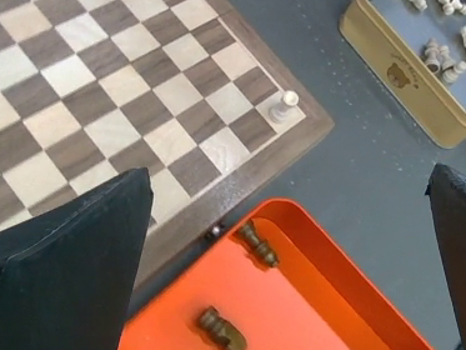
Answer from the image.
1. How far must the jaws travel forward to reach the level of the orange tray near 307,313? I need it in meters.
0.04m ahead.
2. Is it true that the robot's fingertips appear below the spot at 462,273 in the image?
No.
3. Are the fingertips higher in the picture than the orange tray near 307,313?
Yes.
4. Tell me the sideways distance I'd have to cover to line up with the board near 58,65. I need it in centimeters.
Estimate: 18cm left.
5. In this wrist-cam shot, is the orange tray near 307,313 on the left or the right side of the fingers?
Right, as far as I can tell.
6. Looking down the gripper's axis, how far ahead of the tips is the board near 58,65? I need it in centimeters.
19cm from the fingertips.
